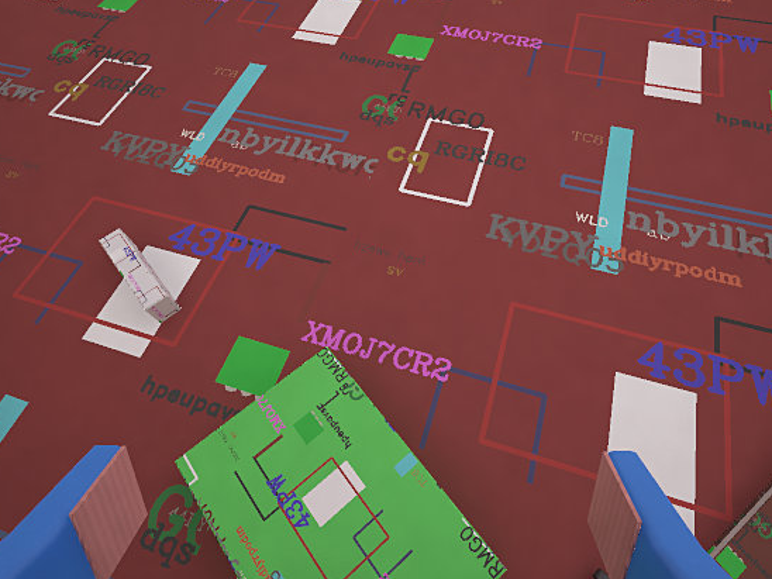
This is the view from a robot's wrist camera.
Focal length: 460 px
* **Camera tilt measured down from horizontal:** 61 degrees
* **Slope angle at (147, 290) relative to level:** 0 degrees
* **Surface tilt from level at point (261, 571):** 0 degrees
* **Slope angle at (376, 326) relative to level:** 0 degrees
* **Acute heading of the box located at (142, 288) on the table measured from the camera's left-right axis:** 50 degrees
